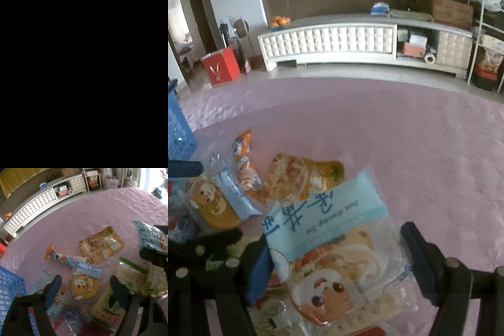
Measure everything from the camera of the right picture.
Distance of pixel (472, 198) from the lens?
0.180 m
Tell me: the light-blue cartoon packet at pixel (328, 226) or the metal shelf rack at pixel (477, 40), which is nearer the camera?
the light-blue cartoon packet
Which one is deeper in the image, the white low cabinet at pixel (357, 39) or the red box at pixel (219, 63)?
the red box
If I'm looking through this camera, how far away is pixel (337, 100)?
0.321 m
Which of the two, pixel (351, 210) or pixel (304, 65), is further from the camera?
pixel (304, 65)
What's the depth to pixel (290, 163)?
0.214 m
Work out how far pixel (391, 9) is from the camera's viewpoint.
0.990 m
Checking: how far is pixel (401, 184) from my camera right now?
0.206 m
